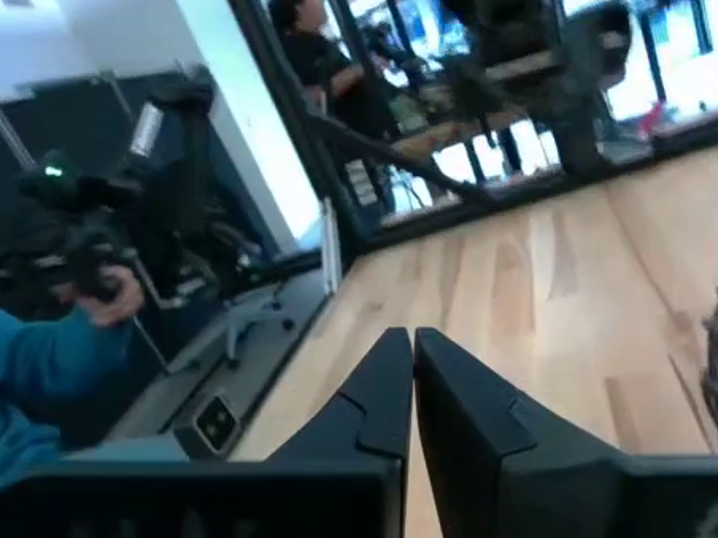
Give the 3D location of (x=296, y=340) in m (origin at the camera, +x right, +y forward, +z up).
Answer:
(-0.078, 0.650, -0.089)

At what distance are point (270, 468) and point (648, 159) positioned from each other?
753mm

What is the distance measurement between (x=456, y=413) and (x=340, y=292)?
2.179 feet

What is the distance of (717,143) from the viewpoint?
636 mm

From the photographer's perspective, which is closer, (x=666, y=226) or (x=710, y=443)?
(x=710, y=443)

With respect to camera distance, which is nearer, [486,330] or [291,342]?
[486,330]

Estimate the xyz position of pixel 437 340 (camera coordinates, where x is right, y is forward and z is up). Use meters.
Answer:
(0.015, 0.097, -0.013)

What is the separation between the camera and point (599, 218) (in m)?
0.595

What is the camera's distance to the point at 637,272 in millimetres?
465

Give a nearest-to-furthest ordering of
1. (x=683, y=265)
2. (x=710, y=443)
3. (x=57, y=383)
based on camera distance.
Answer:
1. (x=710, y=443)
2. (x=683, y=265)
3. (x=57, y=383)

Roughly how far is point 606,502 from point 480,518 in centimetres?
3.1

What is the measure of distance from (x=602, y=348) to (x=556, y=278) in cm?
13.5

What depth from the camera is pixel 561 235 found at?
598mm

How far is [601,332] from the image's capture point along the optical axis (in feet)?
1.345

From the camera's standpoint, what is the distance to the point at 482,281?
1.906 feet

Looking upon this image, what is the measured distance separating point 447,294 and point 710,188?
0.305 meters

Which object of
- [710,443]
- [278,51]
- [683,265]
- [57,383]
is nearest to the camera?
[710,443]

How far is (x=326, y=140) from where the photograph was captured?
2.496 feet

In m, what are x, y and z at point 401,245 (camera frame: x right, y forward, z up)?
(0.066, 0.807, 0.037)

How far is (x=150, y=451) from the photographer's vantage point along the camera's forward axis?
1.520 feet

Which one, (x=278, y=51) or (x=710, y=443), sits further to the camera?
(x=278, y=51)

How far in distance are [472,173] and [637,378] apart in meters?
0.440

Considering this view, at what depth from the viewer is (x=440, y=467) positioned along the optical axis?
0.083 meters
